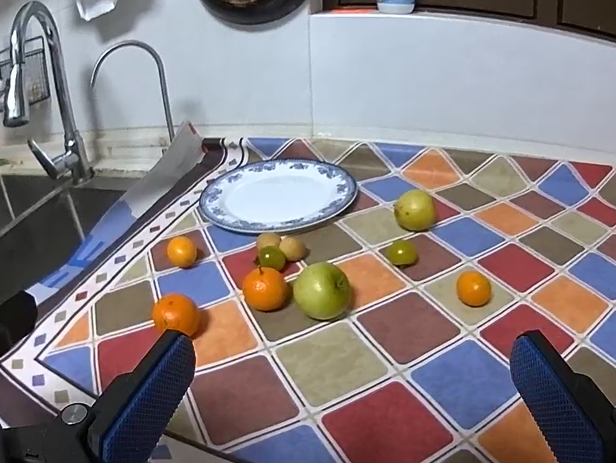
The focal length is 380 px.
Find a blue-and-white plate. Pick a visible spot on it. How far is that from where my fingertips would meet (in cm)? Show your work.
Where the fingertips would meet: at (356, 323), depth ~ 12.9 cm
Blue-and-white plate: at (290, 195), depth ~ 53.5 cm
Forward = object depth - fingertip depth = 53.5 - 12.9 = 40.6 cm
Right of the fingertips ~ -8.9 cm
Down from the fingertips ~ -6.7 cm
Straight-line distance = sqrt(forward**2 + right**2 + down**2) = sqrt(40.6**2 + (-8.9)**2 + (-6.7)**2) = 42.1 cm
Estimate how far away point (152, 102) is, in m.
0.656
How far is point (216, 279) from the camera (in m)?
0.376
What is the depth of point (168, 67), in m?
0.614
